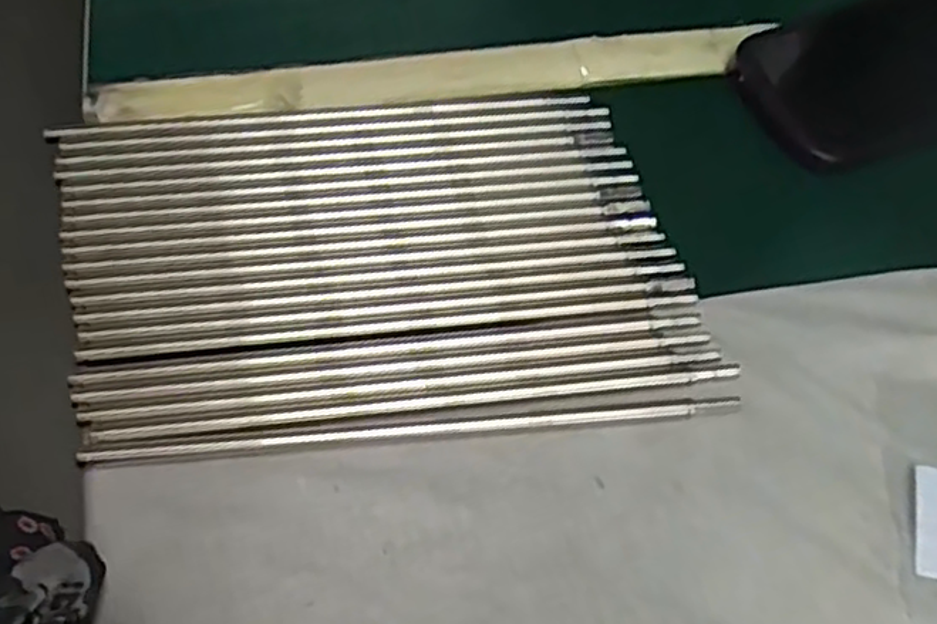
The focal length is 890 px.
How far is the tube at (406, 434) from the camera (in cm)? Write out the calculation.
Opposite edges: (75, 459), (736, 405)
True span ~ 23.9 cm
Apparent span = sqrt((736 - 75)**2 + (459 - 405)**2) = 663 px
Distance = focal length * true span / apparent span = 890 * 23.9 / 663 = 32.1 cm
